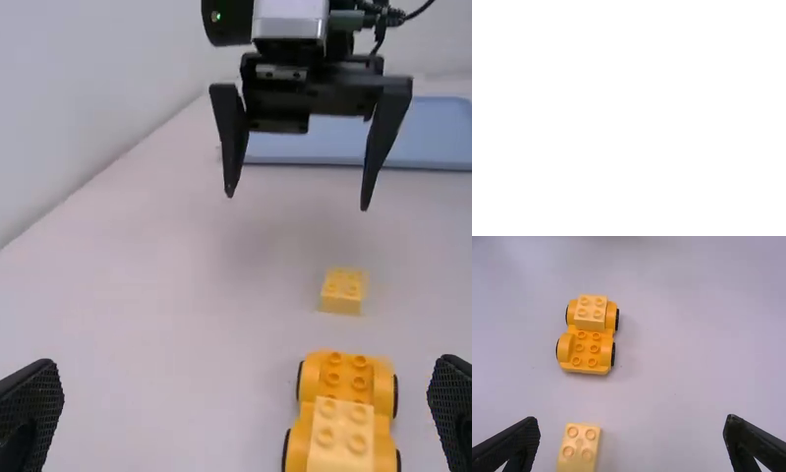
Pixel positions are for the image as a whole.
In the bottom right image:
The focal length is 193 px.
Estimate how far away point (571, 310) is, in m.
0.21
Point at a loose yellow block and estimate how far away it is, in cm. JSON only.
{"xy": [578, 449], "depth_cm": 16.4}
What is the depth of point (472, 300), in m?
0.25
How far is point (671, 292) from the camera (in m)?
0.28
